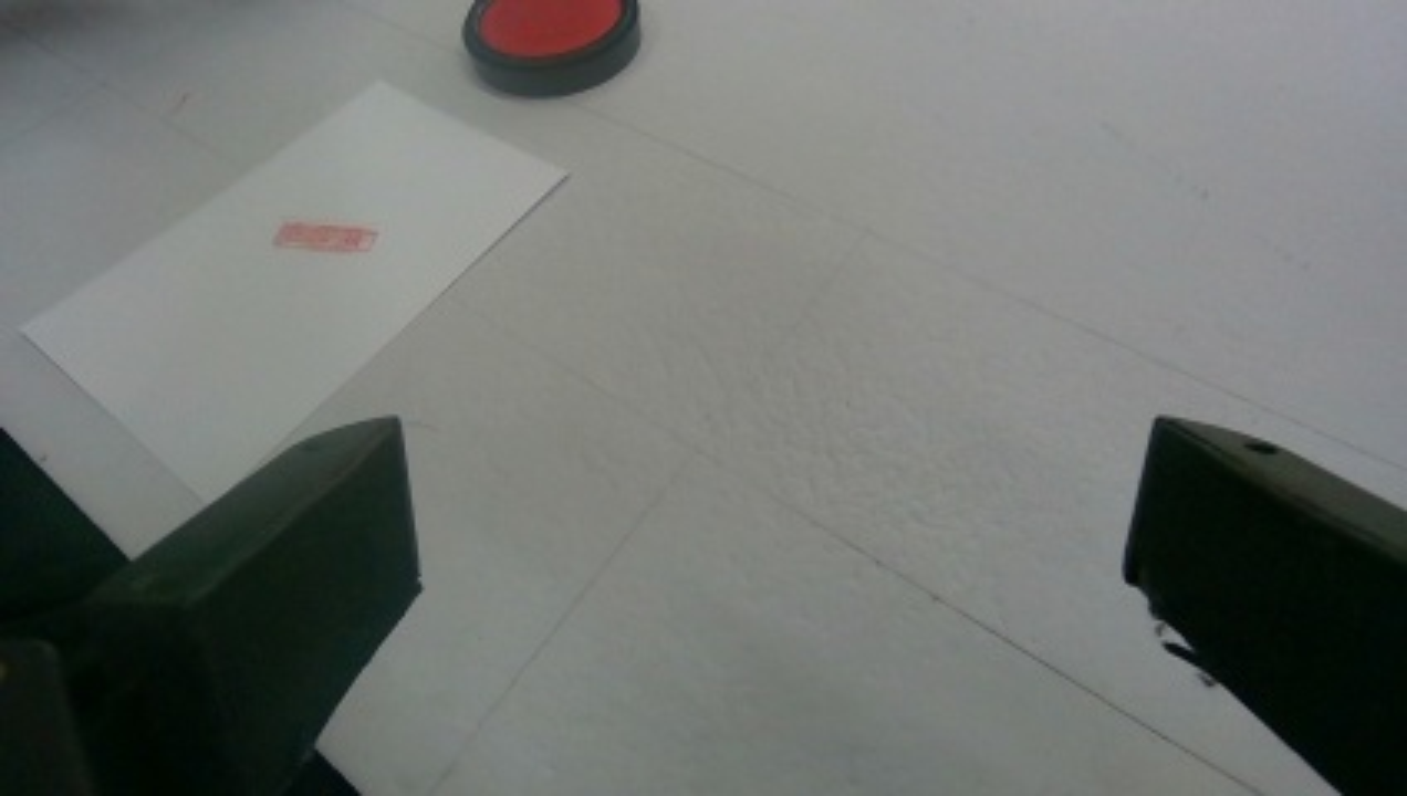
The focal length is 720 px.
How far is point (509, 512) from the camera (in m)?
0.19
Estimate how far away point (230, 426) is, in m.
0.20
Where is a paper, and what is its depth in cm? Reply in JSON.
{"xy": [280, 280], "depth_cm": 23.2}
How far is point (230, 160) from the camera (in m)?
0.27
